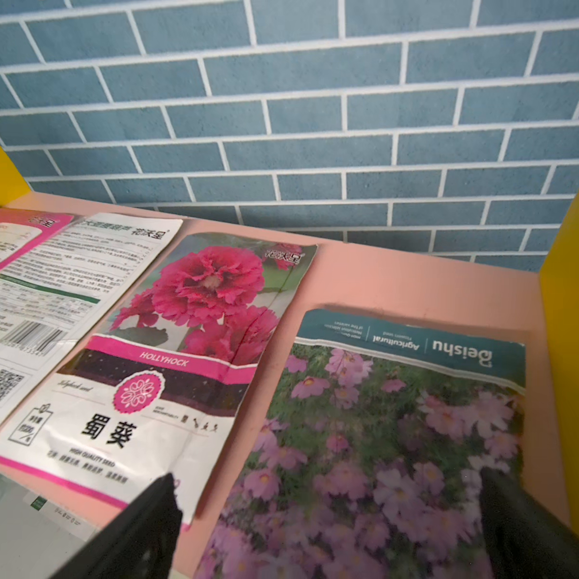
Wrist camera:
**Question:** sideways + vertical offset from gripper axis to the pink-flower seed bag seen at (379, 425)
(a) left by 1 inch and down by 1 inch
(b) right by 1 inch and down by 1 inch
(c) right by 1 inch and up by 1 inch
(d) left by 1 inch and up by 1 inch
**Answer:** b

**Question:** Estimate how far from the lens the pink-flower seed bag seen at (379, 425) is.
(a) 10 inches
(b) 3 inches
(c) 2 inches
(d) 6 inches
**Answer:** d

